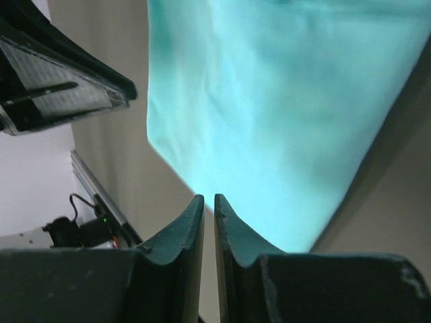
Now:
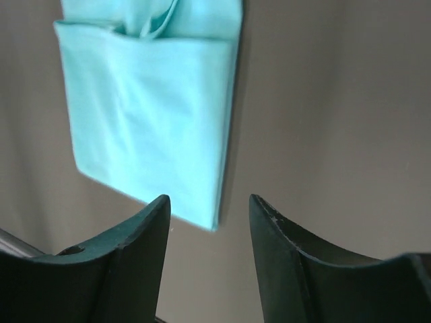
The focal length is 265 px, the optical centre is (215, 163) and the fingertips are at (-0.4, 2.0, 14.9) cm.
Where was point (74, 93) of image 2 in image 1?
[156, 52]
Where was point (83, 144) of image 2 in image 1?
[159, 116]
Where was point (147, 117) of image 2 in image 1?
[237, 110]
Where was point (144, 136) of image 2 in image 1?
[229, 136]
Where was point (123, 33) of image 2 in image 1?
out of view
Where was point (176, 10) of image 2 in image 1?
out of view
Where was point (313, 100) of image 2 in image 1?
out of view
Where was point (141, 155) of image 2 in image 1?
[220, 156]
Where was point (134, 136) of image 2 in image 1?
[216, 131]
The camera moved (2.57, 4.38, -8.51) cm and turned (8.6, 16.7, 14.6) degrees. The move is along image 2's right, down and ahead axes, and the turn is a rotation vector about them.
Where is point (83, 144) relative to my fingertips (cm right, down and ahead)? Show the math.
Match in image 1: (159, 116)
Lens distortion: small
Without the rotation = (159, 116) rotated by (-8.6, -16.7, -14.6) degrees = (66, 181)
Shift in y = 181 - 144 = 37 px
Pixels from centre = 181 - 163 = 18 px
Depth = (focal length * move down - pixels from centre * move ahead) / shift = (265 * 4.38 - 18 * (-8.51)) / 37 = (1160.7 - (-153.18)) / 37 = 1313.88 / 37 = 35.5 cm
Right of the camera: about -17.9 cm
Down from the camera: about -2.6 cm
From the fingertips = (right, down, depth) - fingertips = (-17.9, -2.6, 35.5) - (-0.4, 2.0, 14.9) = (-17.5, -4.6, 20.6) cm
Is that point where the fingertips would close? no
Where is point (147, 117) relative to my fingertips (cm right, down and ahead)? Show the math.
Match in image 1: (237, 110)
Lens distortion: small
Without the rotation = (237, 110) rotated by (-8.6, -16.7, -14.6) degrees = (151, 156)
Shift in y = 156 - 117 = 39 px
Pixels from centre = 156 - 163 = -7 px
Depth = (focal length * move down - pixels from centre * move ahead) / shift = (265 * 4.38 - (-7) * (-8.51)) / 39 = (1160.7 - 59.57) / 39 = 1101.13 / 39 = 28.2 cm
Right of the camera = (x - centre x) * depth / focal length = (147 - 215) * 28.2 / 265 = -7.2 cm
Down from the camera = (y - centre y) * depth / focal length = (117 - 163) * 28.2 / 265 = -4.9 cm
From the fingertips = (right, down, depth) - fingertips = (-7.2, -4.9, 28.2) - (-0.4, 2.0, 14.9) = (-6.8, -6.9, 13.3) cm
Is that point where the fingertips would close? no
